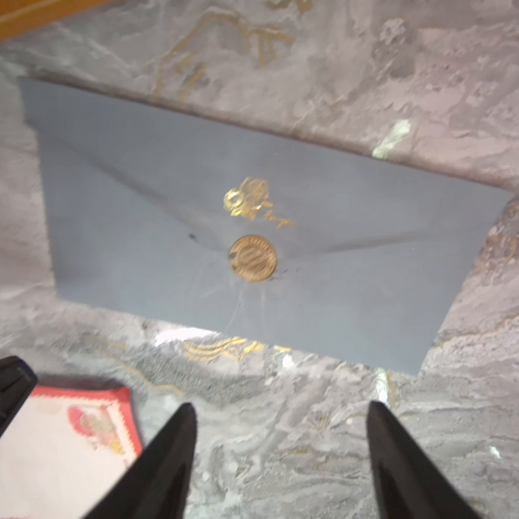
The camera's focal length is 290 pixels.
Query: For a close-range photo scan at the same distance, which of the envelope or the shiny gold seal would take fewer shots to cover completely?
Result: the shiny gold seal
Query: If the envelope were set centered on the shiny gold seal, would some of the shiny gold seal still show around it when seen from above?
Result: no
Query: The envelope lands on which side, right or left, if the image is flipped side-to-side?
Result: right
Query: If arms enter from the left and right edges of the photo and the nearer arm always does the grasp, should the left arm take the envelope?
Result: yes
